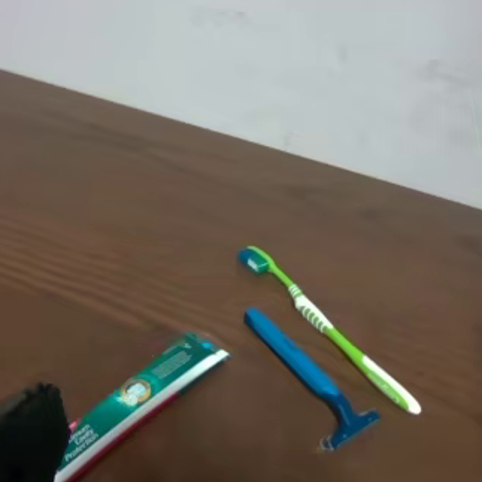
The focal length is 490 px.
Question: whats the distance gripper tips -> the teal toothpaste tube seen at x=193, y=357
a: 213 millimeters
b: 935 millimeters
c: 446 millimeters
d: 1960 millimeters
Answer: a: 213 millimeters

Question: how far left or right do the fingers have to go to be in line with the long blue handle
Answer: right 19 millimeters

Question: Check whether the toothbrush seen at x=255, y=260 sits less than 500 millimeters away from the jaw tips.
a: No
b: Yes
Answer: b: Yes

Question: After a 300 millimeters push forward along its pointing axis, is the end effector still shy of the long blue handle?
a: No
b: Yes
Answer: a: No

